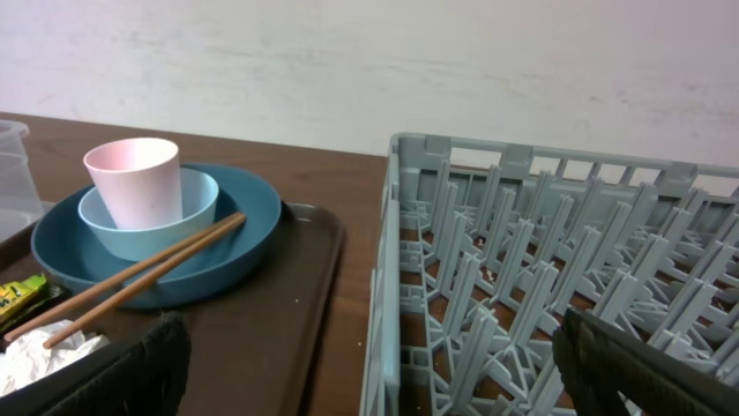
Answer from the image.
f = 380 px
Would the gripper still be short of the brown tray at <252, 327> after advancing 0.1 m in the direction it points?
yes

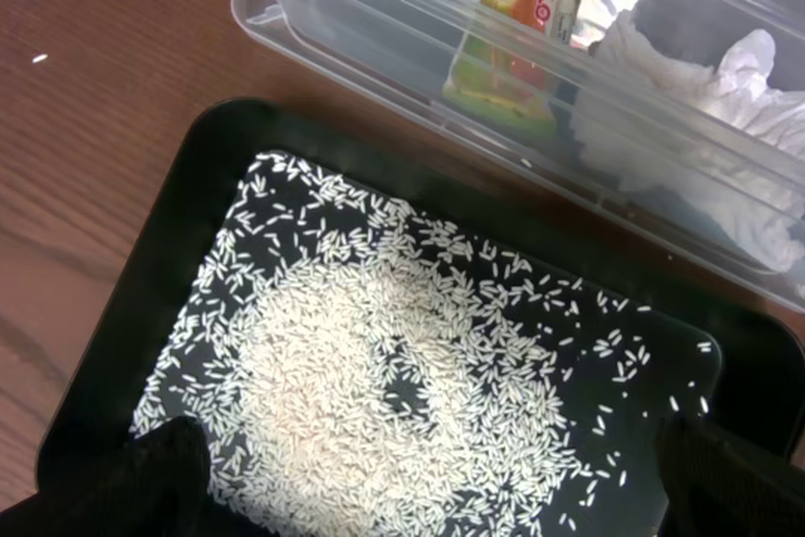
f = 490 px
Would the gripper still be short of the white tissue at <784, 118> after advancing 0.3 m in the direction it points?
no

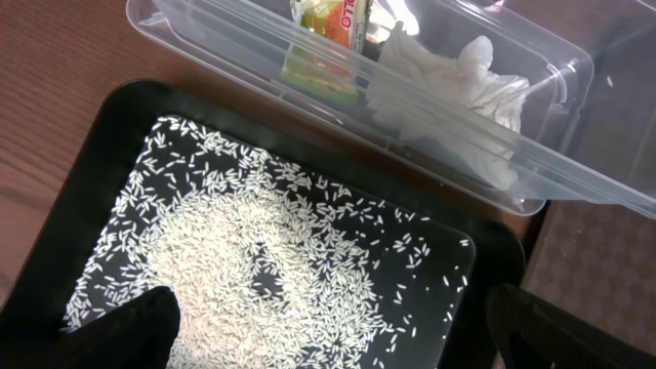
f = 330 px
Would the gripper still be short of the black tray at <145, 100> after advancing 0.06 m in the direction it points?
yes

